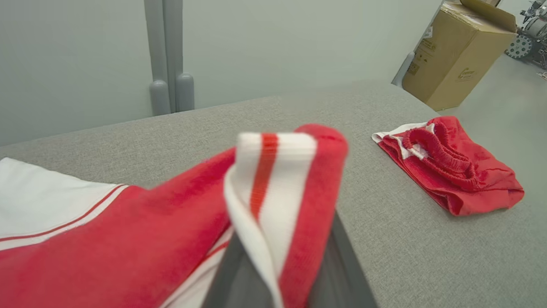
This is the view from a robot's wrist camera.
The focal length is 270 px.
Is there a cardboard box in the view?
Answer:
Yes, a cardboard box is visible near the upper right.
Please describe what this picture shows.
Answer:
A gripper is holding up part of a red and white cloth over a grey surface, with another folded red cloth item to the right and a cardboard box in the background.
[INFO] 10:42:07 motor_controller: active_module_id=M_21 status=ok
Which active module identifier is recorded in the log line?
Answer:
M_21
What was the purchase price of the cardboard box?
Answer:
The photo cannot show that.
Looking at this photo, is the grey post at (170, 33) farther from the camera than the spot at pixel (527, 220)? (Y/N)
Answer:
Y
